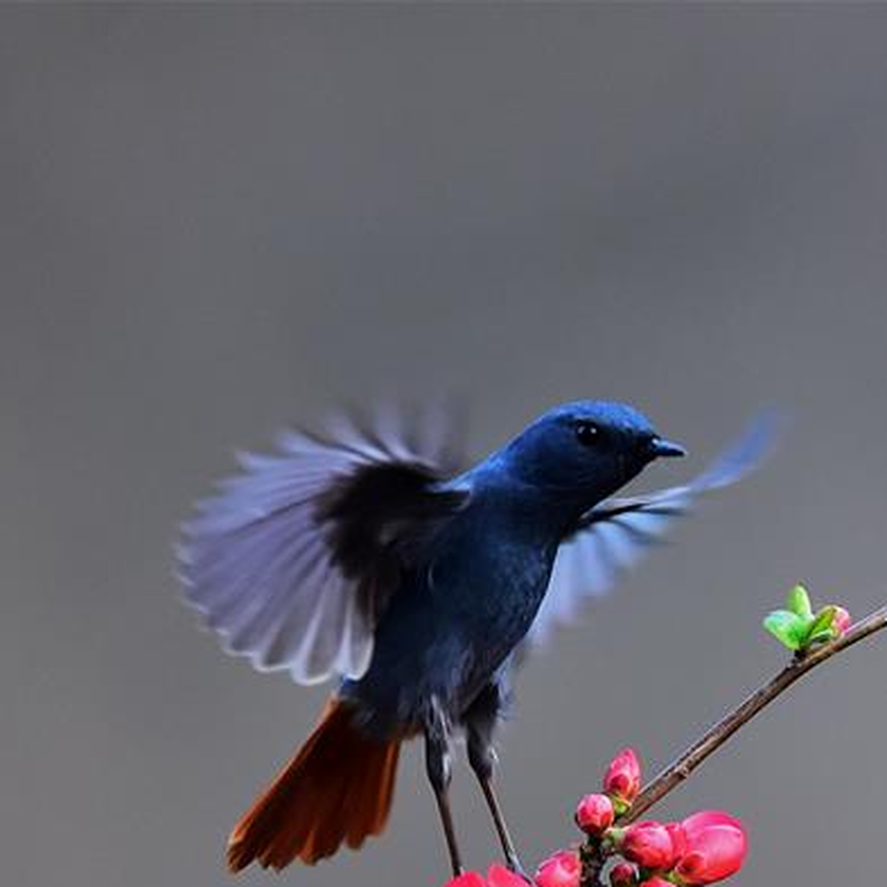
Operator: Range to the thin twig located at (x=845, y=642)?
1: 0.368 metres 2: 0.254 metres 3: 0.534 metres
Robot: 3
